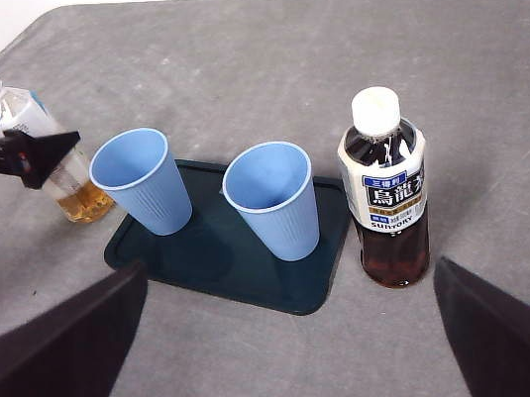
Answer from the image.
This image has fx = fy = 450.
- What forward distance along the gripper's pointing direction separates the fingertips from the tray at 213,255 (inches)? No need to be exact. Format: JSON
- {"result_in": 12}
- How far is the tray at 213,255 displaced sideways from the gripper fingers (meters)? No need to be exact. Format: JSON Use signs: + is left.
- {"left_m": 0.08}
